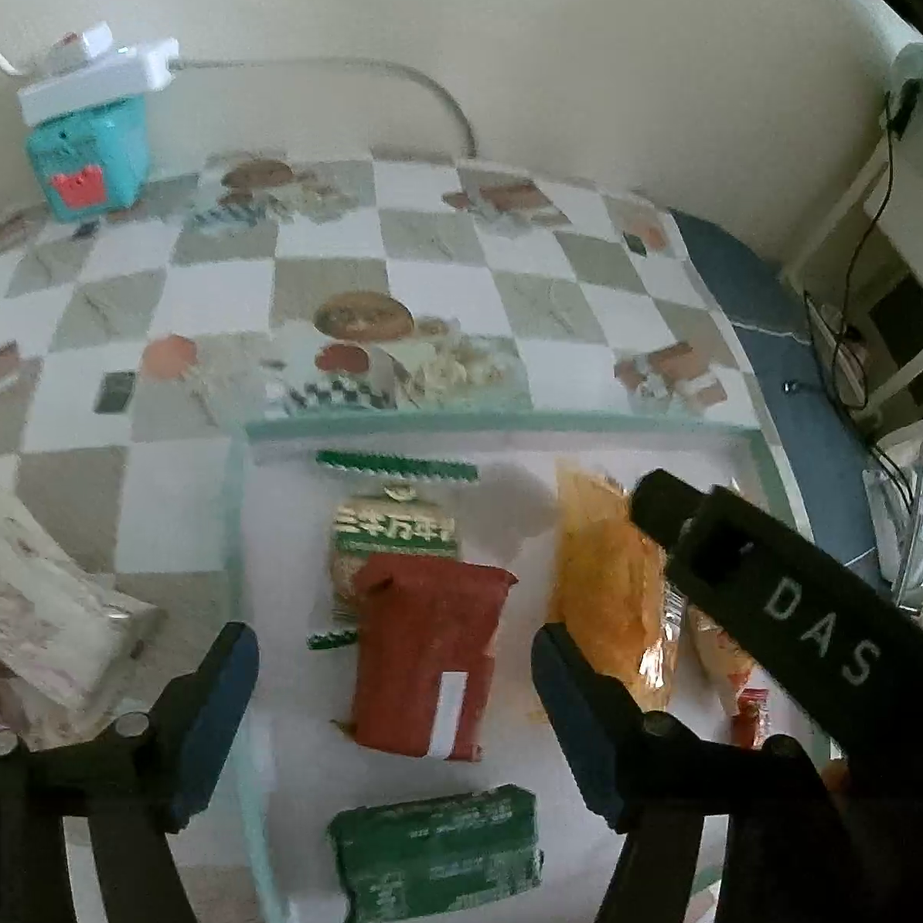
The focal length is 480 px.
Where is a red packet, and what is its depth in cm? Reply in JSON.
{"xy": [424, 657], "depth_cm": 13.9}
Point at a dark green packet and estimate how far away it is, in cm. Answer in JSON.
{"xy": [439, 854], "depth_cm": 12.9}
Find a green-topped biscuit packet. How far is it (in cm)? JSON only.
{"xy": [393, 533], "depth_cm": 17.3}
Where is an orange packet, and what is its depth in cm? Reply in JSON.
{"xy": [611, 586], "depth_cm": 16.0}
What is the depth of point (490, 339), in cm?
24.6
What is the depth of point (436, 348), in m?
0.24
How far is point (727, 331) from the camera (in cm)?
29.5
